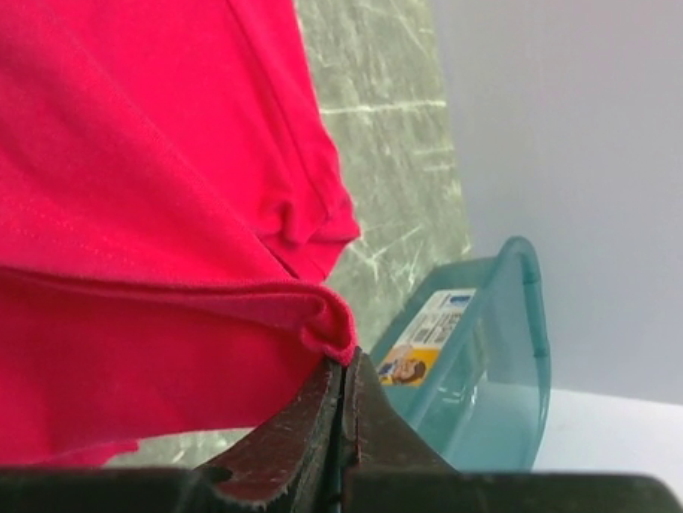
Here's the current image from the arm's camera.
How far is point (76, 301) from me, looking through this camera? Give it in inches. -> Somewhere near 8.5 inches.
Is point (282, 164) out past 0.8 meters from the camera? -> no
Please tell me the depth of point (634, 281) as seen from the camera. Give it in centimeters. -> 58.1 centimeters.
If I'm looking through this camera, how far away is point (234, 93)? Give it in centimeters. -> It's about 33.8 centimeters away.
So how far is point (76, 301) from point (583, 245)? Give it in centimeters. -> About 51.1 centimeters apart.
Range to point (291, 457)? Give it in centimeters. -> Close to 8.2 centimeters.
